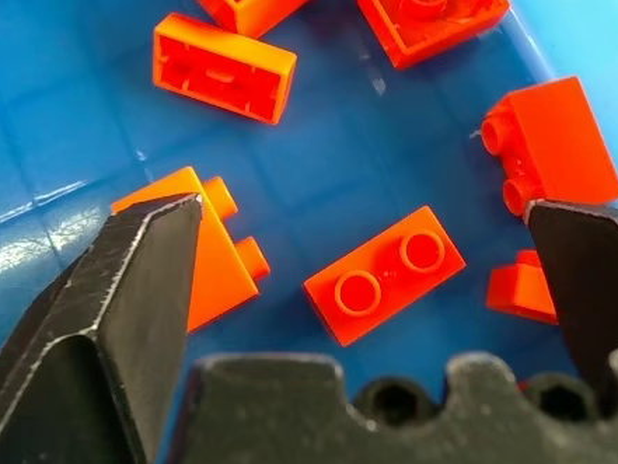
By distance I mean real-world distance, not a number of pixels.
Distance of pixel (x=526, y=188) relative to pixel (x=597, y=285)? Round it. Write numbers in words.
five centimetres
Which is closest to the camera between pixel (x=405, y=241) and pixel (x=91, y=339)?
pixel (x=91, y=339)
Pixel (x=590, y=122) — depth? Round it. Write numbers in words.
thirteen centimetres
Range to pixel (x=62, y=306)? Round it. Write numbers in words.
seven centimetres
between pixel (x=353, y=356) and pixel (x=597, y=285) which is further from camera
pixel (x=353, y=356)
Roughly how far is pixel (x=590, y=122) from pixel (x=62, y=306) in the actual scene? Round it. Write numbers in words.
twelve centimetres
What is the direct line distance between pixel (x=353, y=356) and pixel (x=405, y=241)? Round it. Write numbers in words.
three centimetres
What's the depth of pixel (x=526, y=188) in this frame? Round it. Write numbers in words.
thirteen centimetres
